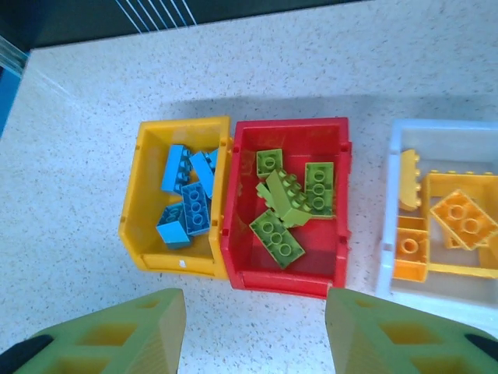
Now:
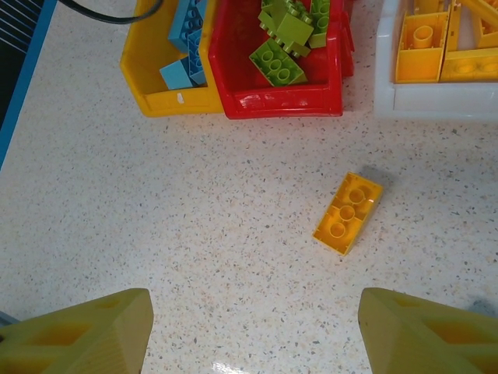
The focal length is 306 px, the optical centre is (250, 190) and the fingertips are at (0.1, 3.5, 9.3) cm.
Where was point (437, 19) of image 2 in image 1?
[420, 236]
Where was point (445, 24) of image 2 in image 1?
[427, 242]
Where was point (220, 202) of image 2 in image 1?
[227, 366]
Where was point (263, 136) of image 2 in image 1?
[265, 299]
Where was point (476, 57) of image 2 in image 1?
[452, 272]
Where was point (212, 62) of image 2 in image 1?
[223, 252]
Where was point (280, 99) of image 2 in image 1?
[287, 283]
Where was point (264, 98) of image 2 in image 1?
[271, 280]
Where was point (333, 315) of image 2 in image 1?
out of view
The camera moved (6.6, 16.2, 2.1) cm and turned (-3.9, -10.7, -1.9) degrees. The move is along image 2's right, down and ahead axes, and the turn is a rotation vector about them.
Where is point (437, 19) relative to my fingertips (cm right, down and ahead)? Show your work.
Same point in image 1: (420, 236)
Lens distortion: small
Without the rotation = (420, 236) rotated by (3.9, 10.7, 1.9) degrees = (501, 227)
Disparity in y = 227 - 19 = 208 px
Pixels from centre = 227 - 190 = 37 px
Depth = (focal length * move down - pixels from centre * move ahead) / disparity = (306 * 16.2 - 37 * 2.1) / 208 = (4957.2 - 77.7) / 208 = 4879.5 / 208 = 23.5 cm
Right of the camera: about 14.6 cm
Down from the camera: about -13.3 cm
Offset = (right, down, depth) - fingertips = (14.6, -13.3, 23.5) - (0.1, 3.5, 9.3) = (14.5, -16.8, 14.2) cm
Between the fingers? no
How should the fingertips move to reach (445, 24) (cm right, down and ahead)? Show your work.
Same point in image 1: (427, 242)
Lens distortion: small
Without the rotation = (427, 242) rotated by (3.9, 10.7, 1.9) degrees = (509, 234)
Disparity in y = 234 - 24 = 210 px
Pixels from centre = 234 - 190 = 44 px
Depth = (focal length * move down - pixels from centre * move ahead) / disparity = (306 * 16.2 - 44 * 2.1) / 210 = (4957.2 - 92.4) / 210 = 4864.8 / 210 = 23.2 cm
Right of the camera: about 15.0 cm
Down from the camera: about -12.7 cm
Offset = (right, down, depth) - fingertips = (15.0, -12.7, 23.2) - (0.1, 3.5, 9.3) = (14.9, -16.2, 13.9) cm
Between the fingers? no
